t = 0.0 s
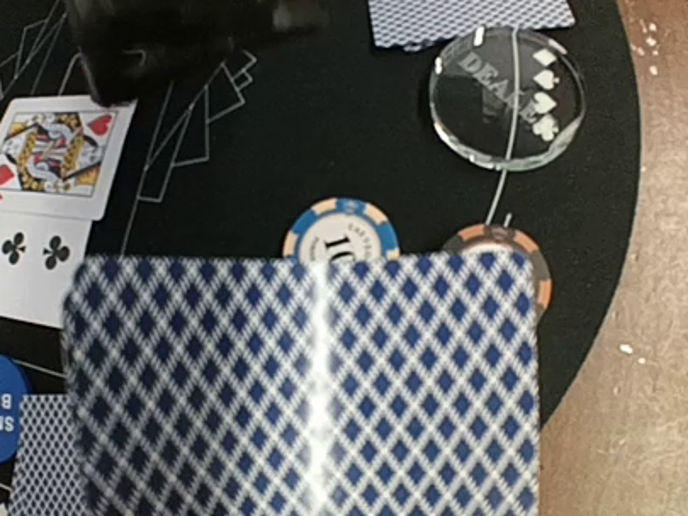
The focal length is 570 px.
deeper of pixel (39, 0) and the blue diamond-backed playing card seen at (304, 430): pixel (39, 0)
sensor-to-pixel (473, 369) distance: 68 mm
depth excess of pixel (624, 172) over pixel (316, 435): 129 mm
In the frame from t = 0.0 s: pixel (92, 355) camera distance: 59 mm
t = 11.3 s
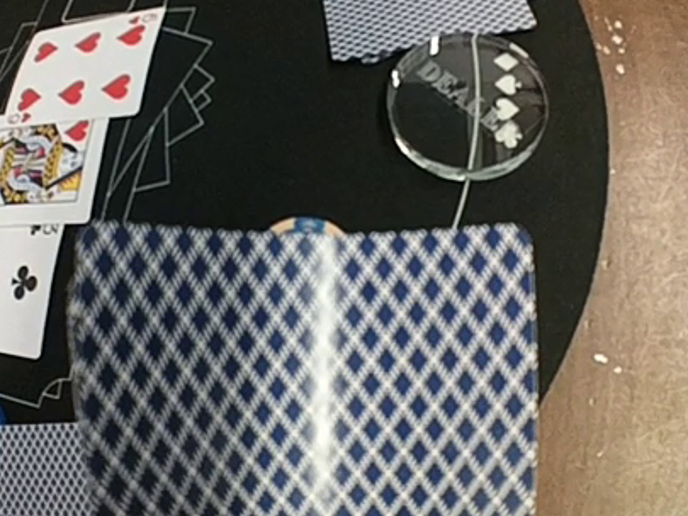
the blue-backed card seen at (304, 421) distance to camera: 62 mm
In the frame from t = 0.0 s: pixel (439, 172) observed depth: 206 mm
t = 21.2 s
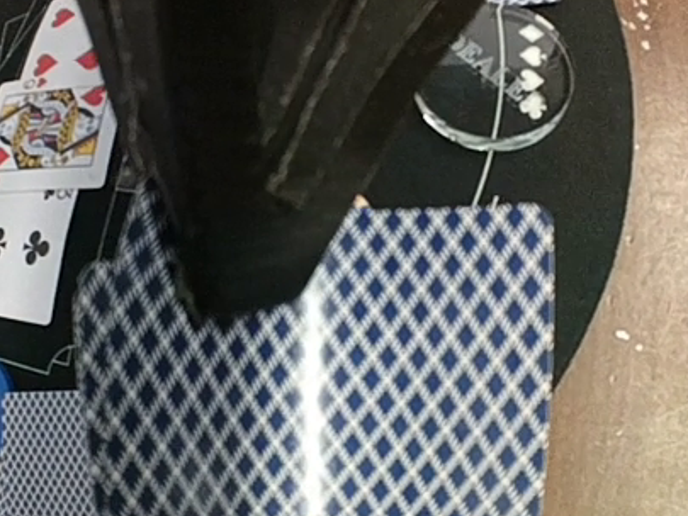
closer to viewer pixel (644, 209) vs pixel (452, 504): pixel (452, 504)
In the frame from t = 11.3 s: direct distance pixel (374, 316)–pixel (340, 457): 17 mm
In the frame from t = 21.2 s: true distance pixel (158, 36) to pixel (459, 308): 44 mm
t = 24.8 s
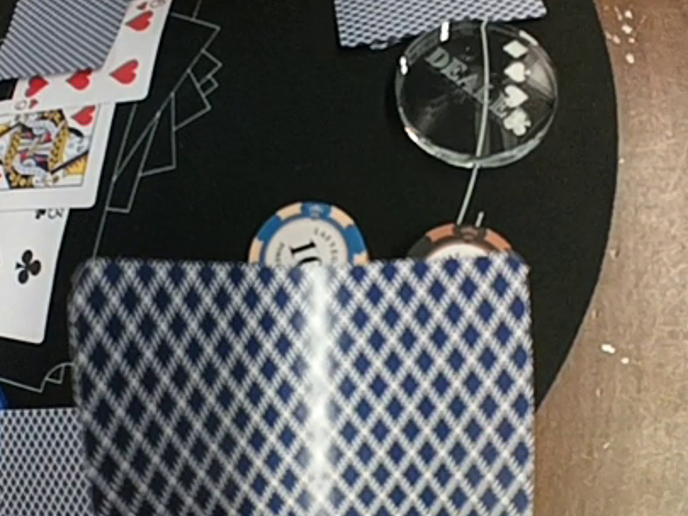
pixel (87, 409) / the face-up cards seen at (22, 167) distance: 224 mm
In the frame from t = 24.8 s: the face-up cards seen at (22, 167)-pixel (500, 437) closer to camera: pixel (500, 437)
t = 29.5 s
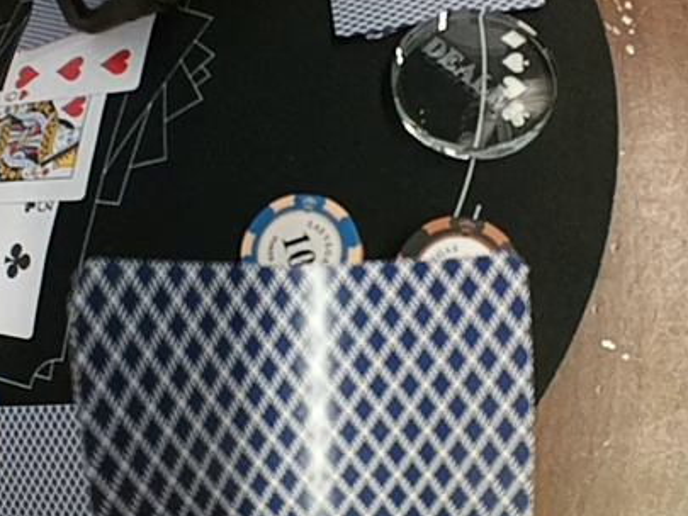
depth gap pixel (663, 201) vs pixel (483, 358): 112 mm
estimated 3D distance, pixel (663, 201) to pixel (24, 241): 251 mm
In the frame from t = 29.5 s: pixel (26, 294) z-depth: 211 mm
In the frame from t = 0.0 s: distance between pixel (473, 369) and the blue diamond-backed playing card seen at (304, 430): 22 mm
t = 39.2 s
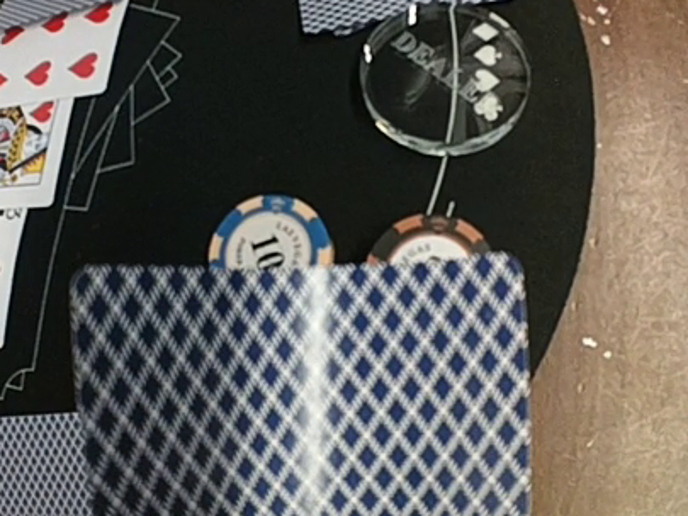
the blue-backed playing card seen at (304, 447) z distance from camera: 63 mm
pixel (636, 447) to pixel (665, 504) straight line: 22 mm
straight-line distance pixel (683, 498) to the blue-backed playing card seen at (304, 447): 153 mm
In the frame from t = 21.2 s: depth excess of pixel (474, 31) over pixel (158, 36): 156 mm
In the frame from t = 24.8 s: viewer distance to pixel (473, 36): 205 mm
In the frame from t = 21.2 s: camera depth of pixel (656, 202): 180 mm
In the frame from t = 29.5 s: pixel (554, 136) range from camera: 190 mm
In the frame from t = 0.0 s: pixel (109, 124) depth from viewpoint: 240 mm
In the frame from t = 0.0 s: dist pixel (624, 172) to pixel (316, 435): 176 mm
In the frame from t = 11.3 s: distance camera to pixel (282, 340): 63 mm
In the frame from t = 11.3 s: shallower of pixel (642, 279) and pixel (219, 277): pixel (219, 277)
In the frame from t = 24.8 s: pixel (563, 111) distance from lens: 196 mm
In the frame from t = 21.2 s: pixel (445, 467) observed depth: 64 mm
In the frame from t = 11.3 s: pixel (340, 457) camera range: 63 mm
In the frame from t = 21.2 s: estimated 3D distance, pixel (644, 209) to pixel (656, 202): 6 mm
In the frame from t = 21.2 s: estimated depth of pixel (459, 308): 67 mm
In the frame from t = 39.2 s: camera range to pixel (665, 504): 151 mm
